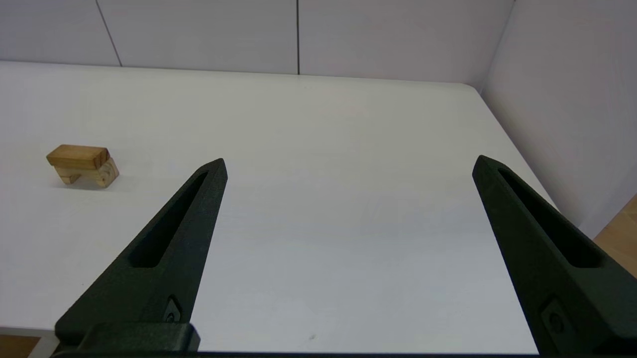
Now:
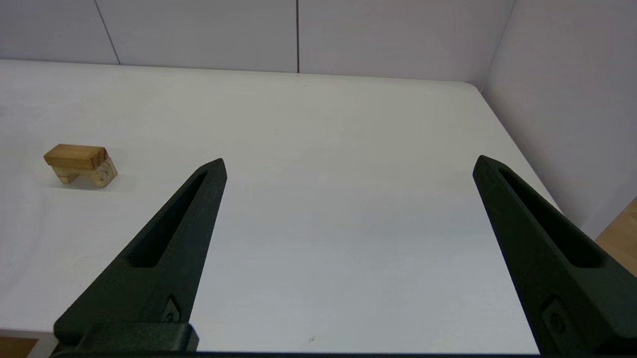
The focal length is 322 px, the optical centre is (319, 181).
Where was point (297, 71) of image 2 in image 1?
[298, 73]
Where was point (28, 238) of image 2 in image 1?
[30, 238]
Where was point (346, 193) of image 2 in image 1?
[345, 194]
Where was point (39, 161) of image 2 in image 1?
[42, 161]
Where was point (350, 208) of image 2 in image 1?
[349, 209]
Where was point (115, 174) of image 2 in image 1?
[117, 174]
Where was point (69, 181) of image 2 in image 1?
[72, 181]
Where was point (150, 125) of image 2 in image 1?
[151, 125]
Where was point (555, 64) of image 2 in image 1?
[554, 66]
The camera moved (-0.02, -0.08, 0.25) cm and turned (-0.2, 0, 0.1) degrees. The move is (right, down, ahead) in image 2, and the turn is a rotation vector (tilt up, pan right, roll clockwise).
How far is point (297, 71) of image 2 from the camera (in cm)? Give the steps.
Same point in image 1: (298, 73)
Lens distortion: small
Without the rotation = (298, 73) rotated by (0.2, 0, -0.1) degrees = (298, 72)
Disparity in x = 298 - 297 = 1 px, too small to triangulate
Depth by eye ≈ 66.4 cm
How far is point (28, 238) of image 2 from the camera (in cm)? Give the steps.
Same point in image 1: (30, 238)
Lens distortion: small
Without the rotation = (30, 238) rotated by (0.2, 0, -0.1) degrees = (30, 237)
Disparity in x = 30 - 28 = 2 px, too small to triangulate
Depth by eye ≈ 33.4 cm
